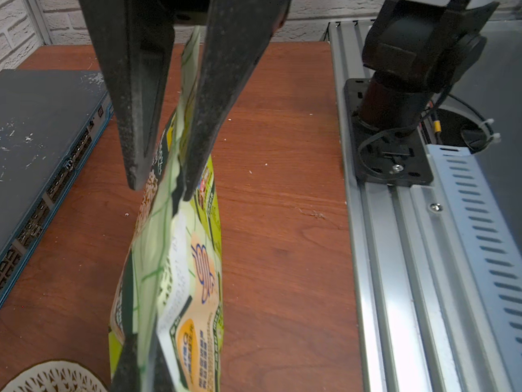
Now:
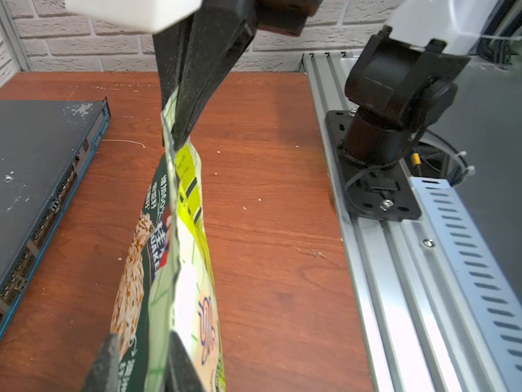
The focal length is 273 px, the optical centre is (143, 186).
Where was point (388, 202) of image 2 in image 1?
[397, 167]
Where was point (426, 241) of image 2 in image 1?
[434, 205]
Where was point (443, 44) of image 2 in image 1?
[467, 0]
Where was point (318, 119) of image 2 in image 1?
[336, 88]
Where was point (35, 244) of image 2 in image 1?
[50, 198]
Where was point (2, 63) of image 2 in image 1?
[26, 36]
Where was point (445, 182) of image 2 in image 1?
[465, 149]
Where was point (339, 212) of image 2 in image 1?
[347, 177]
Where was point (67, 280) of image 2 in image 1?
[78, 230]
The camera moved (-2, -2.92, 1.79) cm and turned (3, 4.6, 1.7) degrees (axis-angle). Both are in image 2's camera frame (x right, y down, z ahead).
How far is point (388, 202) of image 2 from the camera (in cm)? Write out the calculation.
Same point in image 1: (397, 167)
Lens distortion: small
Without the rotation = (397, 167) rotated by (-3, -4.6, -1.7) degrees = (358, 175)
Disparity in x = 358 − 388 = -30 px
Pixels from centre = 358 − 143 = 215 px
Depth = (focal length × move right − pixels from centre × move ahead) ÷ disparity = (273 × (-2) − 215 × 1.79) ÷ (-30) = (-546 − 384.85) ÷ (-30) = -930.85 ÷ (-30) = 31.0 cm
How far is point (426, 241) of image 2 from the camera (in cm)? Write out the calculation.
Same point in image 1: (434, 205)
Lens distortion: small
Without the rotation = (434, 205) rotated by (-3, -4.6, -1.7) degrees = (392, 210)
Disparity in x = 392 − 426 = -34 px
Pixels from centre = 392 − 143 = 249 px
Depth = (focal length × move right − pixels from centre × move ahead) ÷ disparity = (273 × (-2) − 249 × 1.79) ÷ (-34) = (-546 − 445.71) ÷ (-34) = -991.71 ÷ (-34) = 29.2 cm
